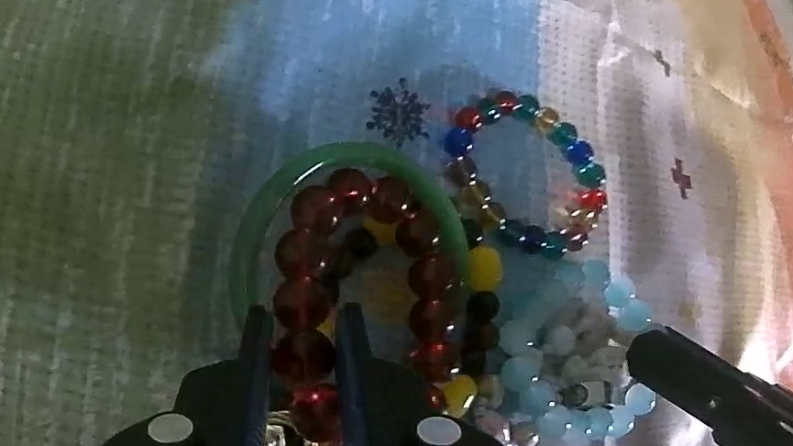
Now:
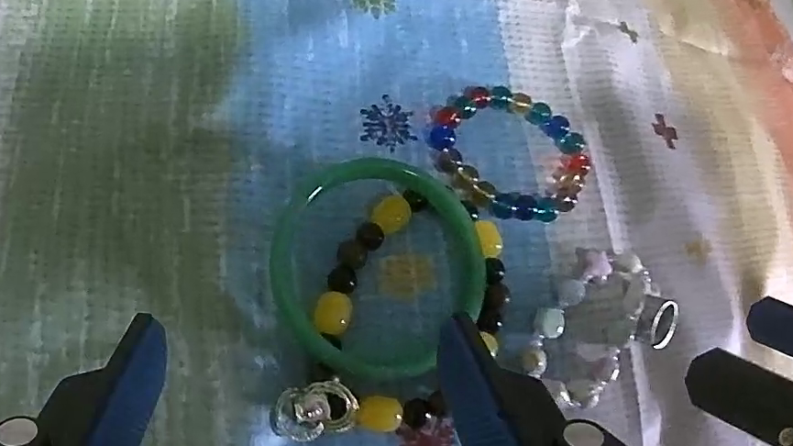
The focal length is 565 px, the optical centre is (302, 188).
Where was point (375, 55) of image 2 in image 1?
[399, 30]
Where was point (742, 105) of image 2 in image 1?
[753, 164]
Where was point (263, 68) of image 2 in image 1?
[268, 19]
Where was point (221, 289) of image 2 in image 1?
[177, 285]
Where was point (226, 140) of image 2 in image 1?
[211, 100]
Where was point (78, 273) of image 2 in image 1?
[8, 238]
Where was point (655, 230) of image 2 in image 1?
[654, 284]
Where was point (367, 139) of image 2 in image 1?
[373, 127]
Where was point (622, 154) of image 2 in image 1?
[638, 196]
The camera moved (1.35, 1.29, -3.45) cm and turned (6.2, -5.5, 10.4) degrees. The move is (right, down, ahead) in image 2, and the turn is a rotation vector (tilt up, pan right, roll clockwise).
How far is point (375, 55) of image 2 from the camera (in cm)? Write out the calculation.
Same point in image 1: (399, 30)
Lens distortion: small
Corrected for the turn = (399, 30) rotated by (-6.2, 5.5, -10.4) degrees = (428, 72)
Disparity in x = 428 - 375 = 53 px
Pixels from centre = 428 - 302 = 126 px
Depth = (focal length · move right - pixels from centre · move ahead) / disparity = (565 · 1.35 - 126 · (-3.45)) / 53 = (762.75 - (-434.7)) / 53 = 1197.45 / 53 = 22.6 cm
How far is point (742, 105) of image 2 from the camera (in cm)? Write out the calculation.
Same point in image 1: (753, 164)
Lens distortion: too large to triangulate
Estimated depth ≈ 25.2 cm
